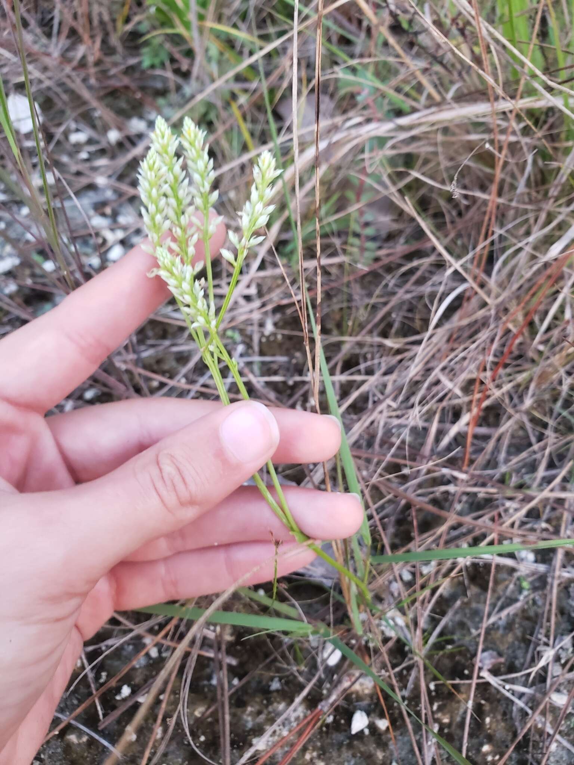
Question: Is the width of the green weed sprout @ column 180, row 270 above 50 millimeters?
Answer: no

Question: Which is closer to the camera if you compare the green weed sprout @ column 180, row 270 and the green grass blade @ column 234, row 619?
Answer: The green weed sprout is closest.

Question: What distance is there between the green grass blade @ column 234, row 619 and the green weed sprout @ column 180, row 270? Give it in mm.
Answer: 107 millimeters

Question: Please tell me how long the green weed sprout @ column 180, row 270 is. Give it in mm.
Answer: I'd put the green weed sprout @ column 180, row 270 at 133 millimeters.

